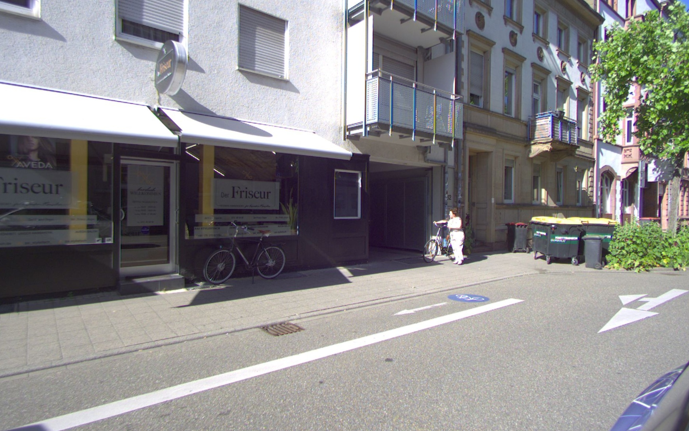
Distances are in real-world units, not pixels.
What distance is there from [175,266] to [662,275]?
11511 mm

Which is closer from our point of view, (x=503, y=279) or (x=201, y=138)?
(x=201, y=138)

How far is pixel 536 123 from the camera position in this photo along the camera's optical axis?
15637 millimetres

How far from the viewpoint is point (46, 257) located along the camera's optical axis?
19.7 ft

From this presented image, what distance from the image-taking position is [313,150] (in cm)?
735

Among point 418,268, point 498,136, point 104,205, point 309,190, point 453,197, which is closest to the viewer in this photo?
point 309,190

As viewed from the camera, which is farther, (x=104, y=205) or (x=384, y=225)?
(x=384, y=225)

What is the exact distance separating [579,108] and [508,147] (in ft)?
23.4

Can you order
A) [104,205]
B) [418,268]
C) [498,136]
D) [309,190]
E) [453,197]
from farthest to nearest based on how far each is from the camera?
[498,136] → [453,197] → [104,205] → [418,268] → [309,190]

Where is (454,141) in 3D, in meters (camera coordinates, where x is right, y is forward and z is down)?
(3.57, 12.75, -2.31)

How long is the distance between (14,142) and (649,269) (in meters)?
14.8

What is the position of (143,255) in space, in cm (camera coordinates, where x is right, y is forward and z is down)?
(-512, 978, 96)

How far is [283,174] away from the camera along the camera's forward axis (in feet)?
29.4

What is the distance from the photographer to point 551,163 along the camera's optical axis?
17213mm

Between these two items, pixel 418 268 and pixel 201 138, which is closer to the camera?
pixel 201 138

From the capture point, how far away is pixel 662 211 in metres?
28.2

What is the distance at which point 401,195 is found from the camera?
13599 mm

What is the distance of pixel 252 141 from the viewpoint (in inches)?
257

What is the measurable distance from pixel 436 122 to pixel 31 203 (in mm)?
8531

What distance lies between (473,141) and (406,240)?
13.0ft

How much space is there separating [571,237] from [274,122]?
9.20m

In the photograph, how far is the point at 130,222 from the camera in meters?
7.11

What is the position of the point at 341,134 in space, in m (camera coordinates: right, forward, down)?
(-0.07, 9.77, -1.97)
